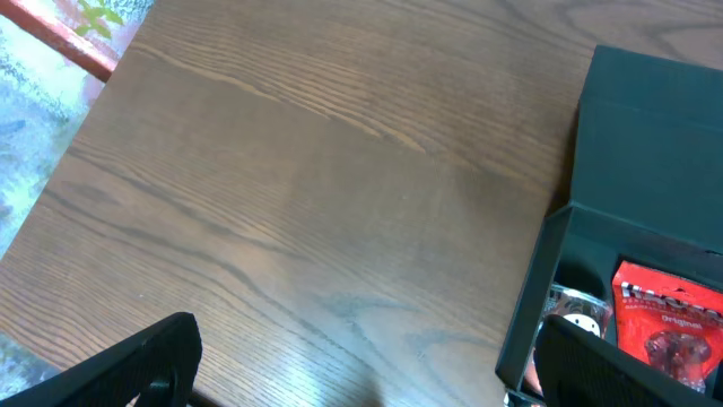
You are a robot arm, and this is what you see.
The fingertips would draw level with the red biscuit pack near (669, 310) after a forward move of 20.3 centimeters.
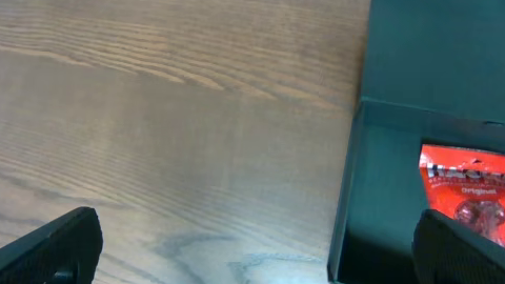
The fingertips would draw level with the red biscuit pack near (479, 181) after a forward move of 21.4 centimeters.
